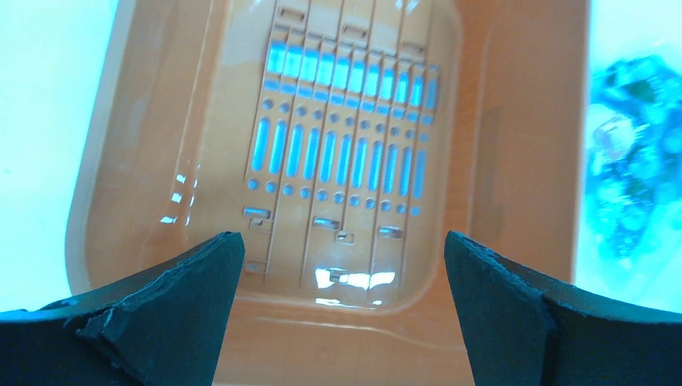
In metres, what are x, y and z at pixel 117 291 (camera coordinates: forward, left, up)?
(0.084, 0.054, -0.021)

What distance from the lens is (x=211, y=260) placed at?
0.381 feet

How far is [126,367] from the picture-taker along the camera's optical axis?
72 millimetres

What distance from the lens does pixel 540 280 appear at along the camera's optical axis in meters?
0.091

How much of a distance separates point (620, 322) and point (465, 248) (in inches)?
2.74

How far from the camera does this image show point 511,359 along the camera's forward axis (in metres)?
0.088

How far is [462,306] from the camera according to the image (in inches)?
4.89

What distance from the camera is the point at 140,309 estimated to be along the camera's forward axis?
0.251 feet

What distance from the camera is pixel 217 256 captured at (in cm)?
12.2

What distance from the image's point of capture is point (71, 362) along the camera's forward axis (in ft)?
0.194

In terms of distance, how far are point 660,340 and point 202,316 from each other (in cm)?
10.8

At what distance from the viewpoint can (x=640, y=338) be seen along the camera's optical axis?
1.94 inches

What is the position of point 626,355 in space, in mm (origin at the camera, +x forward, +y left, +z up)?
(53, -44, -23)

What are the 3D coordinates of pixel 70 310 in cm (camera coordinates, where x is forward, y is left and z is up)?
(6.7, 5.3, -2.1)
